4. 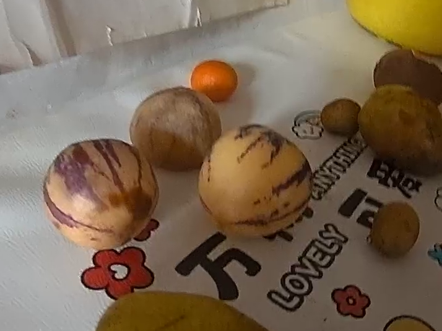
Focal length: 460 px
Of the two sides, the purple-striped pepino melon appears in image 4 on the left.
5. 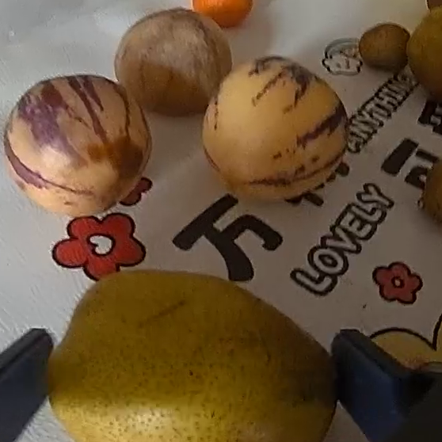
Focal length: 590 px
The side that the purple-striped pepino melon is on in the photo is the left.
